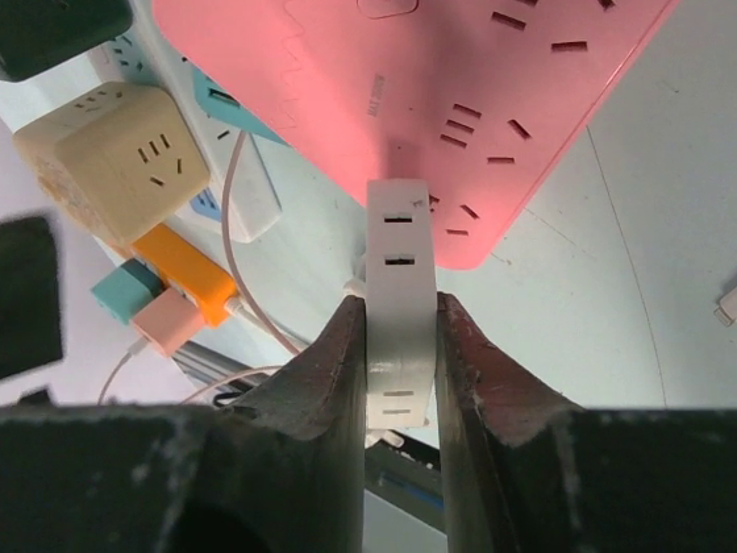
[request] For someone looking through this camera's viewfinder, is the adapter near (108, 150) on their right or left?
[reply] left
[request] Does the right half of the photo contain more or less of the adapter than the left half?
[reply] less
